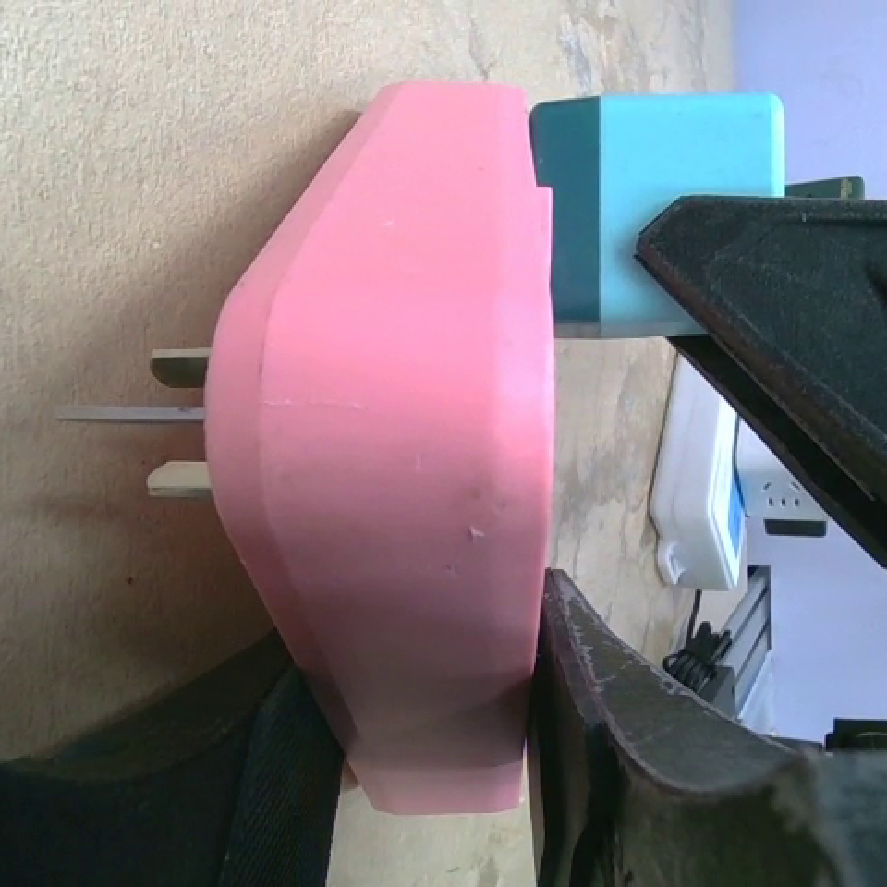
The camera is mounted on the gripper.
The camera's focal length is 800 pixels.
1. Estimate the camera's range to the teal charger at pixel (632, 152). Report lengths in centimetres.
It's 13.6 centimetres away.
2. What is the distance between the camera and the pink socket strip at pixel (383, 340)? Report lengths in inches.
The depth is 2.9 inches.
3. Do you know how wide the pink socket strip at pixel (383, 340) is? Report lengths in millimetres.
Approximately 32 millimetres.
